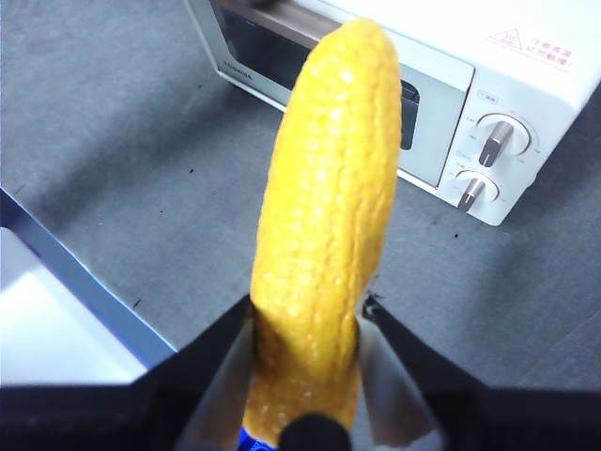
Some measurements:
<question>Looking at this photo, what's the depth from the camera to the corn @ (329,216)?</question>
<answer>Depth: 10.8 centimetres.</answer>
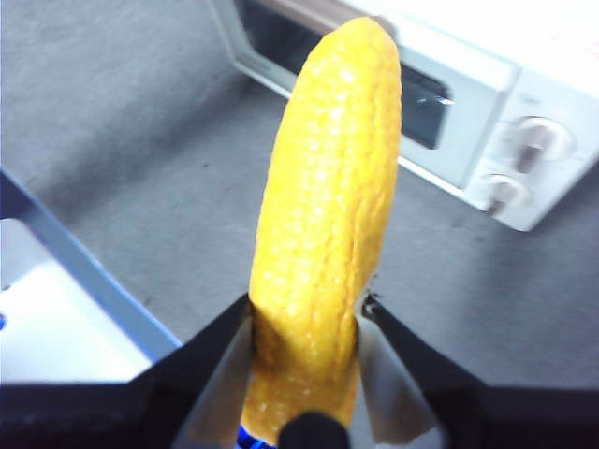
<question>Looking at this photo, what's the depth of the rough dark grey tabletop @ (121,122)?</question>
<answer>Depth: 51.8 centimetres.</answer>
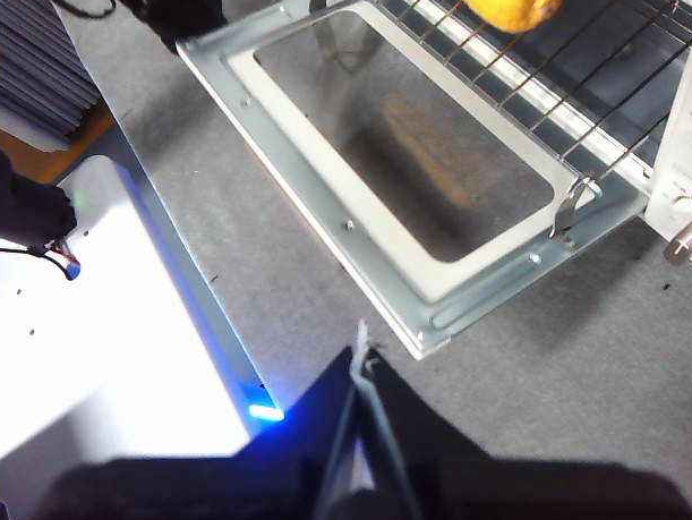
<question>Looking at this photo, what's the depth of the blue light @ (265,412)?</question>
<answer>Depth: 38.9 centimetres.</answer>
